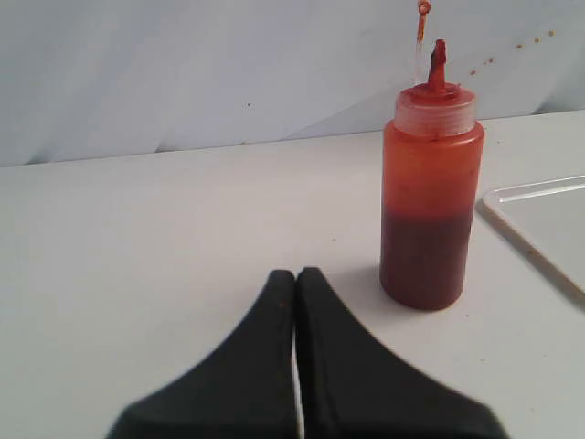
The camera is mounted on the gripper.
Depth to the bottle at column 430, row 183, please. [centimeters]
The depth is 31.4 cm.
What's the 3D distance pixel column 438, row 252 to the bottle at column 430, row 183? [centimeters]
Estimated: 6.2 cm.
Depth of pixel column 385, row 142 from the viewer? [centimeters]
The camera is 32.5 cm from pixel column 385, row 142.
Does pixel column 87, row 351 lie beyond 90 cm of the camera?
no
